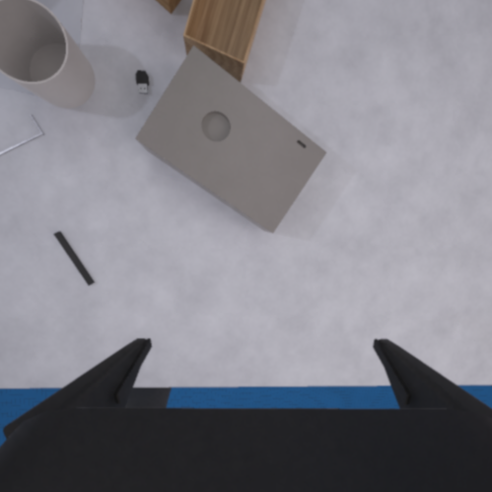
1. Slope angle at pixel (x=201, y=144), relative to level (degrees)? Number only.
0
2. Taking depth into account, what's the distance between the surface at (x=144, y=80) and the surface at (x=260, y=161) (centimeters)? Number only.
21.0
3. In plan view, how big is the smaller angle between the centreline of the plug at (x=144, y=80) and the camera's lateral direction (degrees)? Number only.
88
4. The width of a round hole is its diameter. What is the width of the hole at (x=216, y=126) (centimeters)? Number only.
3.8
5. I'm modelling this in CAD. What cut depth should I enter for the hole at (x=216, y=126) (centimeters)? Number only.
0.9
